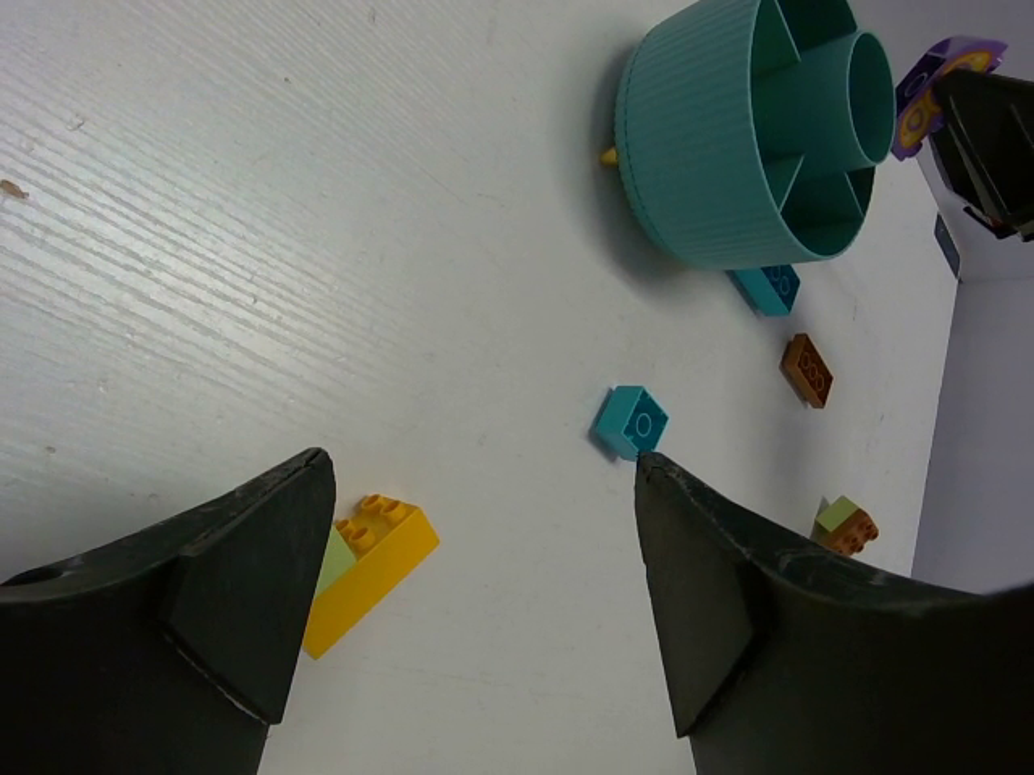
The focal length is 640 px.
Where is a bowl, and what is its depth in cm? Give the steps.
Position in the image: (687, 178)
Endpoints: (614, 135), (894, 135)
Span in the image = 894 - 614 = 280 px
Real span ~ 14.5 cm
Distance = focal length * real span / span in the image = 640 * 14.5 / 280 = 33.1 cm
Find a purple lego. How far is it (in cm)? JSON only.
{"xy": [934, 81], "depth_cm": 32.7}
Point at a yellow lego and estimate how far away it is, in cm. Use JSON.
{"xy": [375, 557], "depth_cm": 23.8}
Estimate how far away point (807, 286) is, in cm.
52.6
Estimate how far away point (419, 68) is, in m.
0.279
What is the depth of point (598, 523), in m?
0.364
